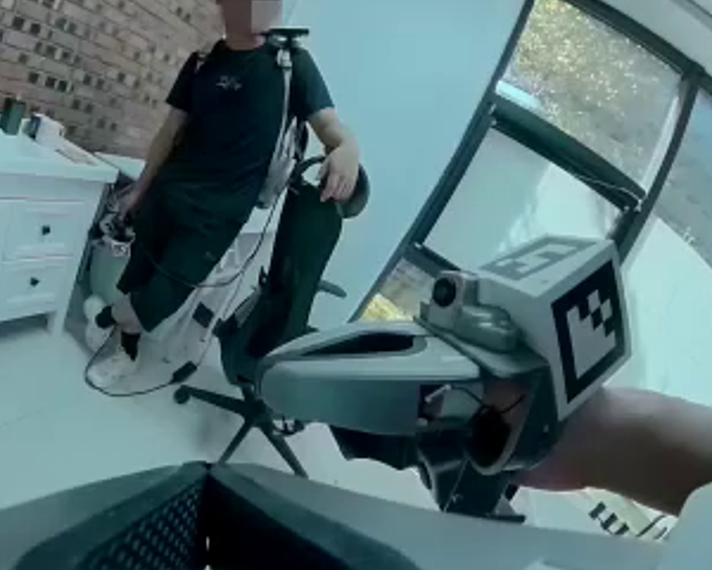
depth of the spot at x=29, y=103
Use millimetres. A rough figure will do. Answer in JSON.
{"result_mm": 920}
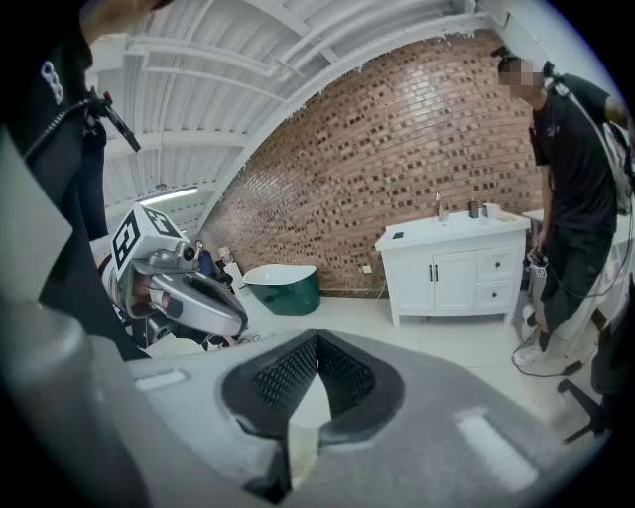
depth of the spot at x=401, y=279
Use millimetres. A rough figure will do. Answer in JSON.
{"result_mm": 1027}
